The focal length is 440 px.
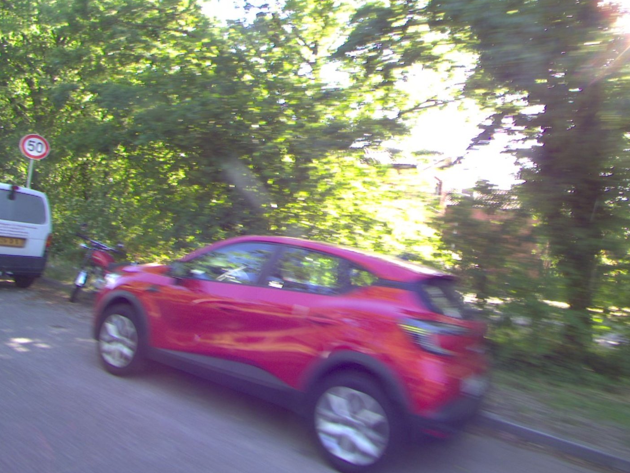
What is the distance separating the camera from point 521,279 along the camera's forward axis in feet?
19.3

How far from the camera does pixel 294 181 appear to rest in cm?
764

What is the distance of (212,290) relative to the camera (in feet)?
13.2

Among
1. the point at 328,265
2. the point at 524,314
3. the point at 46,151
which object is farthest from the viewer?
the point at 46,151

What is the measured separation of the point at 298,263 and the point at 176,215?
19.4 feet

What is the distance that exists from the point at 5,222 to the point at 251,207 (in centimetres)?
409

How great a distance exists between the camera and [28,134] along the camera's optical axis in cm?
1310

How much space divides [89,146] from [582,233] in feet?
34.5

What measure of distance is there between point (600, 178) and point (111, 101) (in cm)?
829

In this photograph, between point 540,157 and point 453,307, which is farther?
point 540,157

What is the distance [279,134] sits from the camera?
24.7ft

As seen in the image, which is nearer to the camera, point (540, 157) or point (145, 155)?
point (540, 157)

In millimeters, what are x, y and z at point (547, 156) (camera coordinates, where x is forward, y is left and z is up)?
(6827, -3706, 1223)

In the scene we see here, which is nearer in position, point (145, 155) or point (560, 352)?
point (560, 352)

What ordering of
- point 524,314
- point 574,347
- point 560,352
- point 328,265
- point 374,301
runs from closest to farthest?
point 374,301 → point 328,265 → point 524,314 → point 574,347 → point 560,352

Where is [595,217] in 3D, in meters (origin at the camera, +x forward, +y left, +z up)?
(6.70, -4.41, 0.29)

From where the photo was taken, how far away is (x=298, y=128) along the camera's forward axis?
26.5 feet

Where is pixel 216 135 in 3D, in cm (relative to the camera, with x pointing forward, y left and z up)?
(815, 176, 175)

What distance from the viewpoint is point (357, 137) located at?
7258 mm

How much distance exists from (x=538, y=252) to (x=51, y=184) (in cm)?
1571

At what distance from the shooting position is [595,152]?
20.2ft

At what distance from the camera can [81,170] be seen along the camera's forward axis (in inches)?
622

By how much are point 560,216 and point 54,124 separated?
1424 cm
